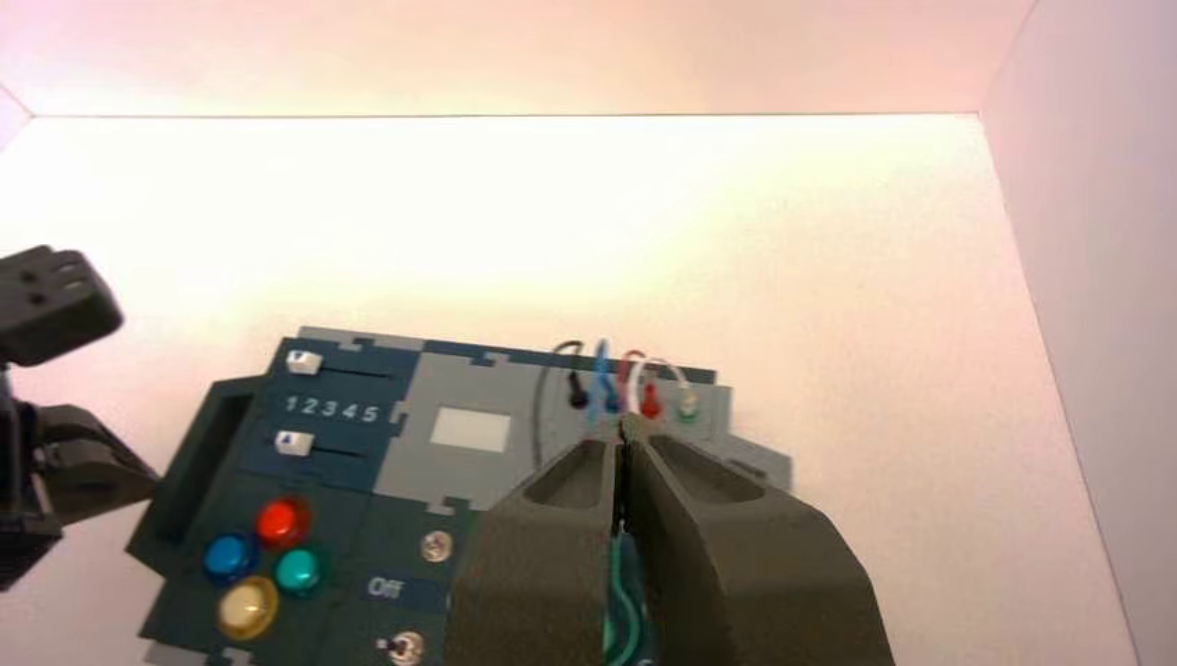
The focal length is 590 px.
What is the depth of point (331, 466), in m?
0.370
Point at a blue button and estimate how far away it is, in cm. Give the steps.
Location: (231, 555)
Opposite edges: (204, 559), (256, 559)
Size in the image = 256 − 204 = 52 px
Actual size ≈ 3.0 cm
Distance from the camera = focal length × actual size / size in the image = 590 × 3.0 / 52 = 34.0 cm
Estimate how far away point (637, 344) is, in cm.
48.7
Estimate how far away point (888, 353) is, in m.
0.457
